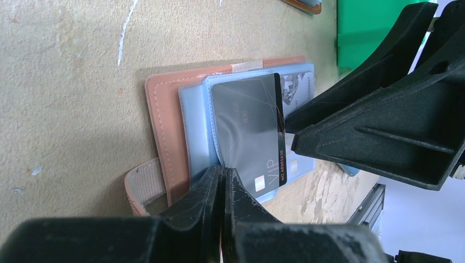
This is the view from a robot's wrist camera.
**how far away is the black card @ [247, 101] from the camera in this shot
Answer in a sentence.**
The black card @ [247, 101] sits 0.150 m from the camera.

**In the real world, how long is the black card @ [247, 101]? Answer in a sentence.**
Along its longest axis, the black card @ [247, 101] measures 0.082 m.

